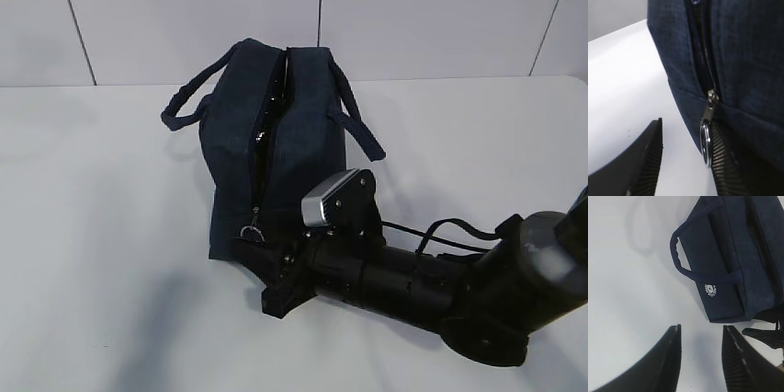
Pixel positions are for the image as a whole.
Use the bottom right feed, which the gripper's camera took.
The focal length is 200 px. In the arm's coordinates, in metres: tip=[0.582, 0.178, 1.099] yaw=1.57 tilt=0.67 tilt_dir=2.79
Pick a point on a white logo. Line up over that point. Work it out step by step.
White logo: at (711, 289)
Spot straight below the gripper: (660, 341)
Error right in the picture: about 0.072 m
Error up in the picture: about 0.087 m
Picture right, in the arm's axes = (cos(yaw), sin(yaw)) = (cos(1.57), sin(1.57)) = (0.001, 1.000)
Picture up, in the arm's axes = (-sin(yaw), cos(yaw)) = (-1.000, 0.001)
Move = error right * picture right + error up * picture up = 0.072 * (0.001, 1.000) + 0.087 * (-1.000, 0.001) = (-0.087, 0.072) m
New position = tip + move = (0.582, 0.178) + (-0.087, 0.072) = (0.495, 0.250) m
Length of the move = sqrt((-0.087)^2 + 0.072^2) = 0.113 m
Lined up to begin with (within 0.02 m)? 0.113 >= 0.02, so no
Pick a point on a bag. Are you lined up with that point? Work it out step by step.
Bag: at (747, 257)
Spot straight below the gripper: (660, 341)
Error right in the picture: about 0.101 m
Error up in the picture: about 0.119 m
Picture right, in the arm's axes = (cos(yaw), sin(yaw)) = (cos(1.57), sin(1.57)) = (0.001, 1.000)
Picture up, in the arm's axes = (-sin(yaw), cos(yaw)) = (-1.000, 0.001)
Move = error right * picture right + error up * picture up = 0.101 * (0.001, 1.000) + 0.119 * (-1.000, 0.001) = (-0.119, 0.101) m
New position = tip + move = (0.582, 0.178) + (-0.119, 0.101) = (0.463, 0.279) m
Length of the move = sqrt((-0.119)^2 + 0.101^2) = 0.156 m
Lined up (within 0.02 m)? 0.156 >= 0.02, so no
